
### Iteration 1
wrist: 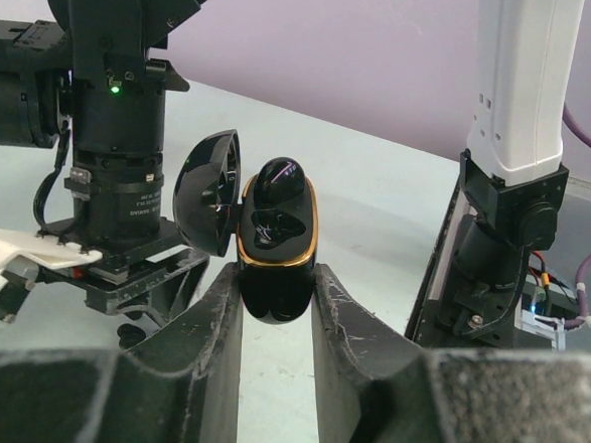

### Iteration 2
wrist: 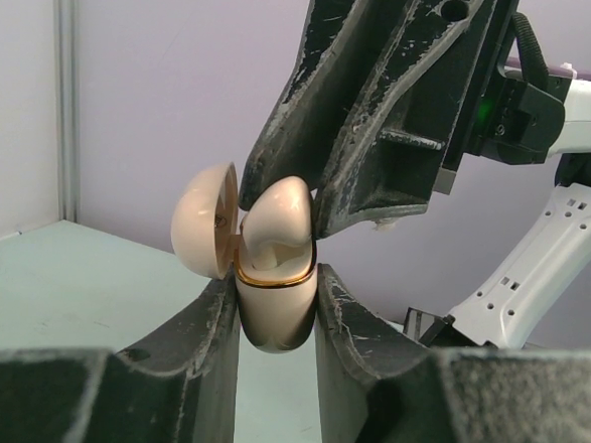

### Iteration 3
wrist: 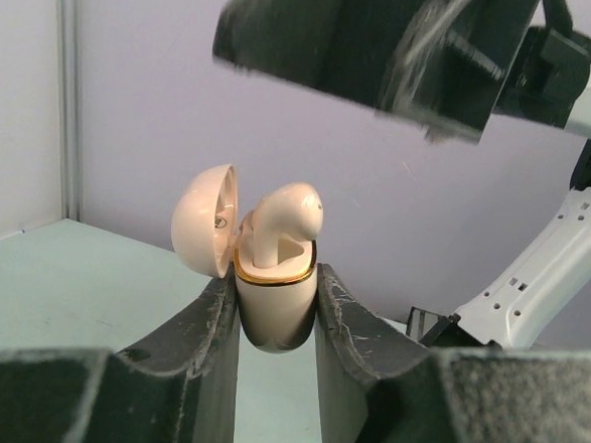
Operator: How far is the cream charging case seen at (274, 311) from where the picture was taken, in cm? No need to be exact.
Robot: 11 centimetres
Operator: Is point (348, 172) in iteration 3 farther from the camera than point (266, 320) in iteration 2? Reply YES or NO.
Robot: YES
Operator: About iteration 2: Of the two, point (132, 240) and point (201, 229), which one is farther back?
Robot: Point (132, 240)
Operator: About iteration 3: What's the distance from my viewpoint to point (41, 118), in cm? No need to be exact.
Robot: 80 centimetres
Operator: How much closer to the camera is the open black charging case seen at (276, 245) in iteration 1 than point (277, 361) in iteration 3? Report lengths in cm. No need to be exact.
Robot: 46 centimetres
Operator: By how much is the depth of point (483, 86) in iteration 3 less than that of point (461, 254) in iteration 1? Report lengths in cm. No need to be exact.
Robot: 31 centimetres
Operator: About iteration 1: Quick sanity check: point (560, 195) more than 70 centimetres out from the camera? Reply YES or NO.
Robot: NO
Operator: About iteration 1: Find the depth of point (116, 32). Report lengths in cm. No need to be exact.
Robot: 22 centimetres
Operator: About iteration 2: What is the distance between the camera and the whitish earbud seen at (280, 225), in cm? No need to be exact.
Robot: 10 centimetres
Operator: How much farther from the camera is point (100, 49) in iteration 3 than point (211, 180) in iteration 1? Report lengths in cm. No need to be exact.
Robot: 69 centimetres
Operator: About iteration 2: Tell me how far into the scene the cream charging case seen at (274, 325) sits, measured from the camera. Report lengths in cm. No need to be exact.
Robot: 12 centimetres
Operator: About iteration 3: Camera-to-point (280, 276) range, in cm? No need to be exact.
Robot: 11 centimetres
